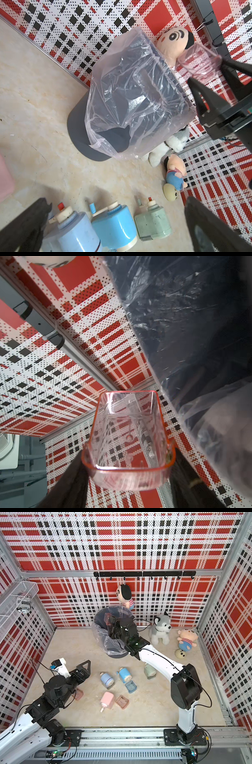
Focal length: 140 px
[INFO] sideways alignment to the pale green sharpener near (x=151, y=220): 0.100 m to the right
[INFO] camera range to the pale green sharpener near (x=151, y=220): 0.389 m
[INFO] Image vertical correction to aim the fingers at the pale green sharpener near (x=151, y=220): down
